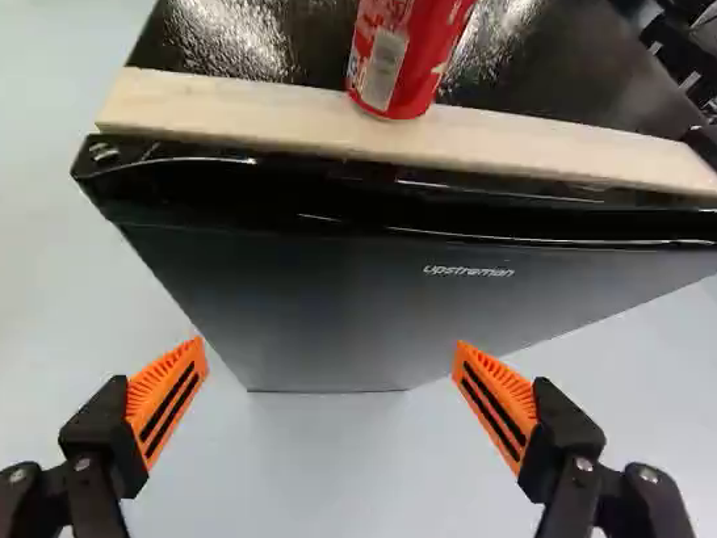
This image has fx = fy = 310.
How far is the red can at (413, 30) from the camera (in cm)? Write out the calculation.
Physical size ~ 5.4 cm
Opposite edges: (356, 21), (458, 38)
Apparent size = sqrt((458 - 356)**2 + (38 - 21)**2) = 103 px
Depth = focal length * physical size / apparent size = 310 * 5.4 / 103 = 16.3 cm
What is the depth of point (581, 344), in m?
1.081
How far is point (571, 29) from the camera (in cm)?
30.6
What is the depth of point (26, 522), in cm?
9.3
